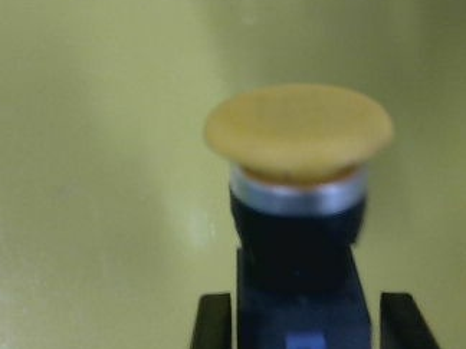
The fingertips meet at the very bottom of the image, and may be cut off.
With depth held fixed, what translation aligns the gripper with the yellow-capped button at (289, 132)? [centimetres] Translate 0.4 cm left and 5.0 cm up.
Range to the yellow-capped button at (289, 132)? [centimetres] 14.6 cm from the camera.
